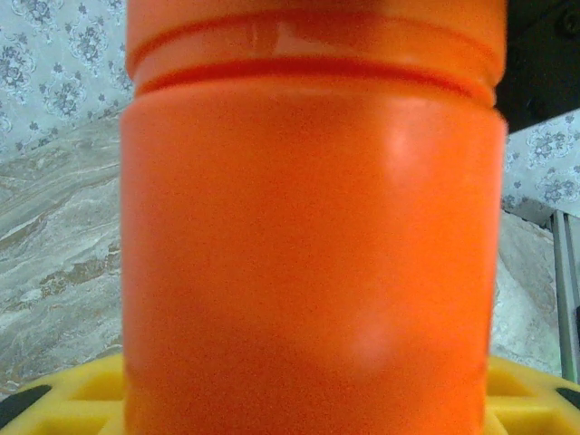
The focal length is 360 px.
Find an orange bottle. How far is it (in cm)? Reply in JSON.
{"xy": [307, 244], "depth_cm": 4.4}
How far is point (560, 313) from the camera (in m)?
0.450
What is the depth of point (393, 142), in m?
0.043
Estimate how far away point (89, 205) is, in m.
0.431
